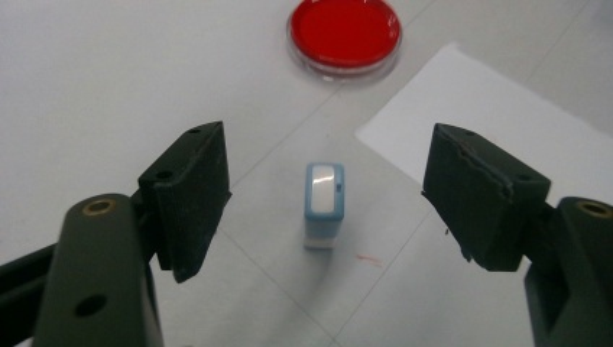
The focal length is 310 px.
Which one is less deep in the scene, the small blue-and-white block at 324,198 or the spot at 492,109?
the small blue-and-white block

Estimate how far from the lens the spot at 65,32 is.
~9.0 in

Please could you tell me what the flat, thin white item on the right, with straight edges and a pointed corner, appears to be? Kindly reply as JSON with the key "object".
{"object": "sheet of paper"}

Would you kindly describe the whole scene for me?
Two dark gripper jaws reach in from the left and right over a pale surface marked with thin lines. A small light-blue and white block stands between them, with a shallow round dish that looks red near the top. A flat white sheet lies to the right, and there is a small orange-red mark near the block.

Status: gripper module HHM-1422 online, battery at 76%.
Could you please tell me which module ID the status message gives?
HHM-1422

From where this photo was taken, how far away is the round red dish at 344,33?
~8.4 in

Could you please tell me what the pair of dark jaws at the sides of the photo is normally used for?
They are normally used for gripping and picking up objects.

